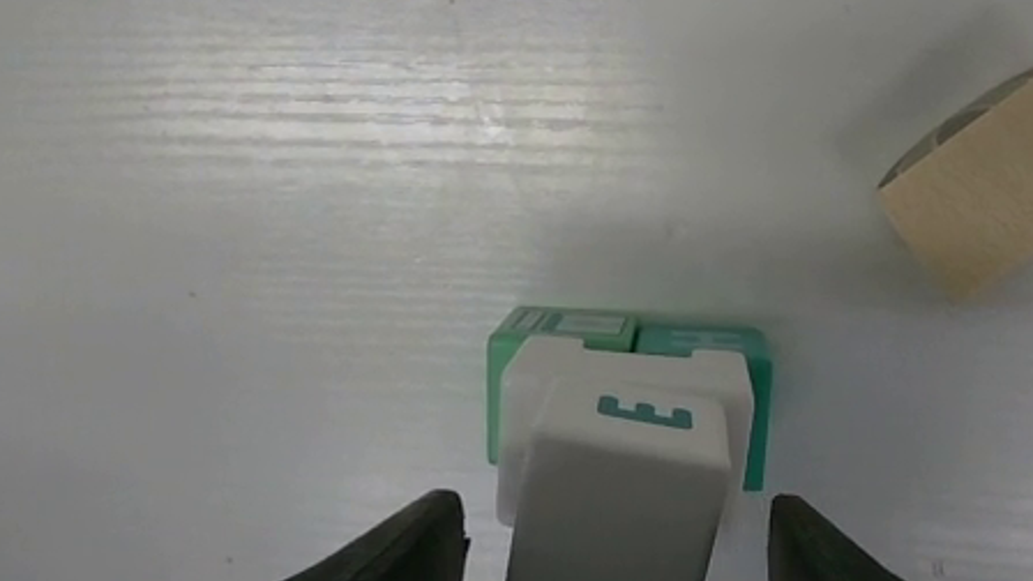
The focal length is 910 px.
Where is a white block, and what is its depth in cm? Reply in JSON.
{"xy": [630, 471], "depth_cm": 13.1}
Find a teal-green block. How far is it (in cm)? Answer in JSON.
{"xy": [706, 340], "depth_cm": 20.1}
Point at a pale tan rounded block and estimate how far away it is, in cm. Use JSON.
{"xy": [1029, 160], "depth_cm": 18.0}
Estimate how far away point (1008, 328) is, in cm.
21.2
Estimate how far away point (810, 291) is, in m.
0.21
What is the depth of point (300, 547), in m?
0.24
